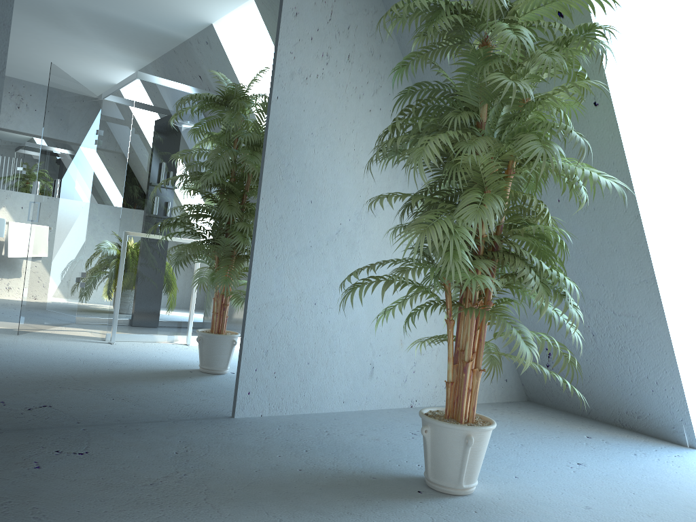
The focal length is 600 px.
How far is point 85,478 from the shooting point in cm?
192

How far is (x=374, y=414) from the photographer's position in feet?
10.7

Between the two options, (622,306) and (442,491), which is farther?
(622,306)

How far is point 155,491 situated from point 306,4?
2.29 metres

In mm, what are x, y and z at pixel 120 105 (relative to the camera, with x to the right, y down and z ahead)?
(-936, -640, 2482)

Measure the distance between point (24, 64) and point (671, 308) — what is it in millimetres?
3089

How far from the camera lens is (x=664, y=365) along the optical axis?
315cm

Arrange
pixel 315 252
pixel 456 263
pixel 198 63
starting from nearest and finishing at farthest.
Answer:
pixel 456 263
pixel 198 63
pixel 315 252

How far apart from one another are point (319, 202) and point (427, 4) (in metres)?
1.19

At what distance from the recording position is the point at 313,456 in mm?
2412

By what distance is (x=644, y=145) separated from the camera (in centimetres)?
277

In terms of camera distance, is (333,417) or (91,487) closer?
(91,487)

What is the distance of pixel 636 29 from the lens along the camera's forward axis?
2.68 meters

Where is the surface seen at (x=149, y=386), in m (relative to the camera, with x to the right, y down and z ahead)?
(-0.86, 0.54, 2.62)

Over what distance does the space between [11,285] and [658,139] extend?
287 cm

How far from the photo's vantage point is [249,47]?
2.81m

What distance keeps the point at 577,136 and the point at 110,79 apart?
181 cm

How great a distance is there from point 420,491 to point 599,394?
193 centimetres

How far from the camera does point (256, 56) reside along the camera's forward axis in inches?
112

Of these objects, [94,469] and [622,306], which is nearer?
[94,469]

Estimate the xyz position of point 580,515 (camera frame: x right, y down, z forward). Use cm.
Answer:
(81, 88, 209)

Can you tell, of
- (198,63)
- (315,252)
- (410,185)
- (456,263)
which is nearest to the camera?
(456,263)

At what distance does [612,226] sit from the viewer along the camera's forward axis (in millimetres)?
2933
